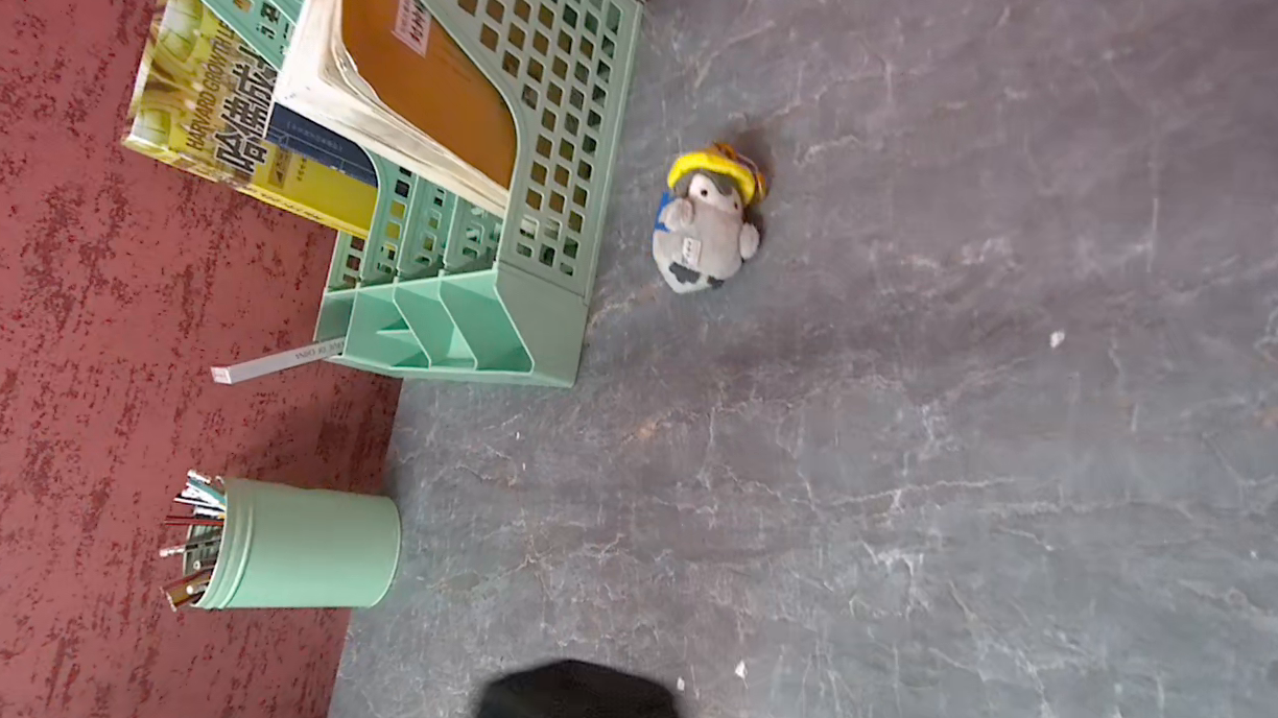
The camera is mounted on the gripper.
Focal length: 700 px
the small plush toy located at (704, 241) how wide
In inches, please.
2.5 inches
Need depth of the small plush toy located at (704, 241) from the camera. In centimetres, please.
43.9 centimetres
